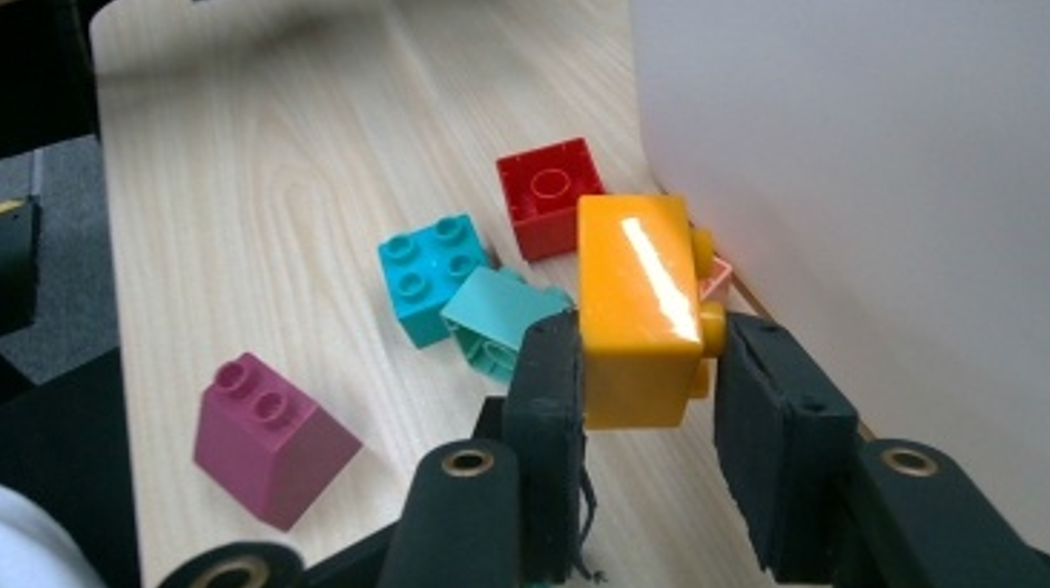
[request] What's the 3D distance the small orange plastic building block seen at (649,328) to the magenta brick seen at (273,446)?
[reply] 11.1 cm
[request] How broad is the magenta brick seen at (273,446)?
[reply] 4.0 cm
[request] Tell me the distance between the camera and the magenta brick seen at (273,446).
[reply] 15.6 cm
